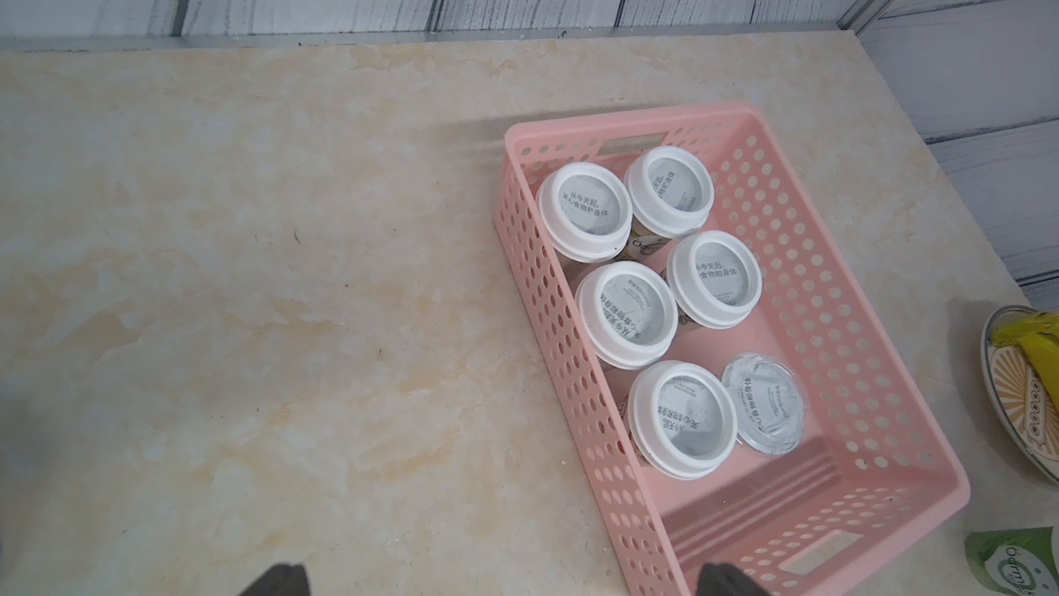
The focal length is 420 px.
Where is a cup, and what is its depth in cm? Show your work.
Pixel: (667, 179)
Endpoints: (669, 242), (670, 146)
Size in the image = √((670 − 669)² + (242 − 146)²) = 96 px
True size ≈ 7.2 cm
Distance = focal length × true size / size in the image = 420 × 7.2 / 96 = 31.5 cm
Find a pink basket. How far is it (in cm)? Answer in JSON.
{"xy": [812, 515], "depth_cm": 32.6}
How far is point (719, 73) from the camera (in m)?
0.512
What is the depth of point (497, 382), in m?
0.318
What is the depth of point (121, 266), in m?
0.282
